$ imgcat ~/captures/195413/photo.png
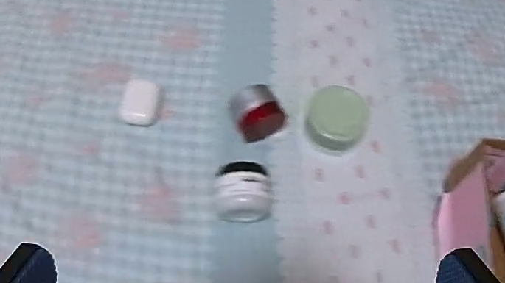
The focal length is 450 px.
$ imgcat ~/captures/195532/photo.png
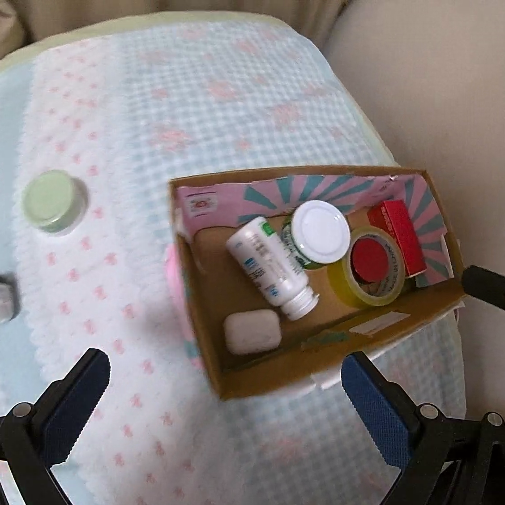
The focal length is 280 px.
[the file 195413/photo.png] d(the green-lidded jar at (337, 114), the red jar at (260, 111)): 0.09 meters
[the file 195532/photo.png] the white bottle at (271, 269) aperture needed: 0.05 meters
